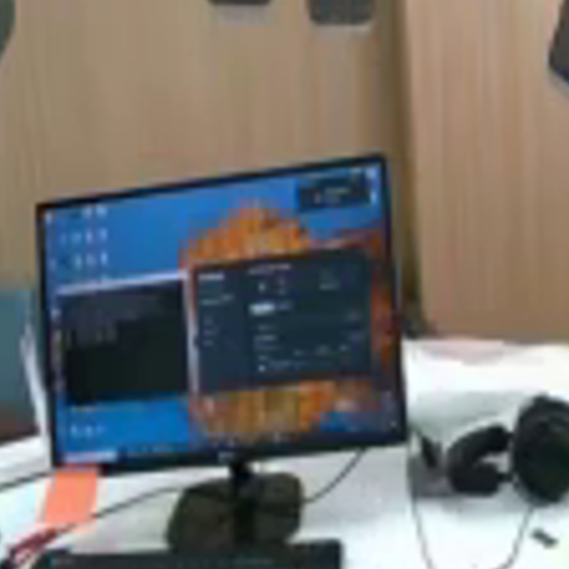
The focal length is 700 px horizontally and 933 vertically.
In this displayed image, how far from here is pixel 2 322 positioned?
8.323 feet

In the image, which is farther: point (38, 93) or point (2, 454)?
point (38, 93)

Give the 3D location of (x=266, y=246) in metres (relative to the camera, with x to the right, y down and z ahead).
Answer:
(-0.026, -0.044, 1.056)

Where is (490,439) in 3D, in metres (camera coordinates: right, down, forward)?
(0.328, 0.186, 1.113)

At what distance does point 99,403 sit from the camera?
1089mm

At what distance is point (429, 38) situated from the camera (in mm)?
2470

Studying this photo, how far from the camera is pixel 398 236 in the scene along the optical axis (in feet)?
8.99

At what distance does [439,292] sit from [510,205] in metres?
0.36

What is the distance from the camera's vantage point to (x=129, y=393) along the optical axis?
3.556ft

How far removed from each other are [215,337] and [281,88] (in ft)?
5.86

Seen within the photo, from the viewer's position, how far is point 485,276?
101.56 inches

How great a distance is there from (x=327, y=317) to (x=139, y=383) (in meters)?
0.30

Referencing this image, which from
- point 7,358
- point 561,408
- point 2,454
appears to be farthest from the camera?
point 7,358

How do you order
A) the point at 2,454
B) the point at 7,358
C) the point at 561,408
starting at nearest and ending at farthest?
the point at 561,408 < the point at 2,454 < the point at 7,358

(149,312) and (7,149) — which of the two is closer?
(149,312)

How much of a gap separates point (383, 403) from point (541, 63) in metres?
1.84

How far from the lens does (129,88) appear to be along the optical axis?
2707 millimetres

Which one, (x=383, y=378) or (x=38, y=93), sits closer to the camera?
(x=383, y=378)

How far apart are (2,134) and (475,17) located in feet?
5.98

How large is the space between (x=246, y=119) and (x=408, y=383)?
1.78m

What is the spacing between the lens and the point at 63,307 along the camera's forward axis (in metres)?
1.09

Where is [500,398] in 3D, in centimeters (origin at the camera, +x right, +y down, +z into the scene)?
(34.9, 13.9, 112.5)

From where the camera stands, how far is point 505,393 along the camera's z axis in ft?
3.68
